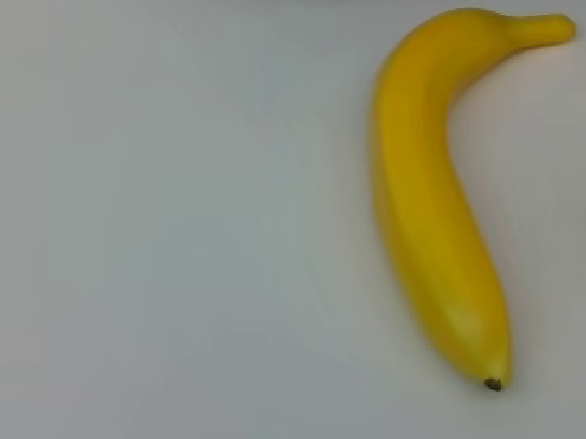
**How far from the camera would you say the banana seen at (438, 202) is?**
Around 0.400 m.

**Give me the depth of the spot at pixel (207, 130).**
Roughly 0.472 m from the viewpoint.

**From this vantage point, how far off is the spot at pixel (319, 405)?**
Maybe 0.386 m.

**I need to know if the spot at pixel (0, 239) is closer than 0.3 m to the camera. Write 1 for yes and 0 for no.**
0

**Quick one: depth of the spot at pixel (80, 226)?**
0.446 m or so.

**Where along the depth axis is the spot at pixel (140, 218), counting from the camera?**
I'd estimate 0.446 m.

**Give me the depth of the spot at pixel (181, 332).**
Close to 0.410 m.

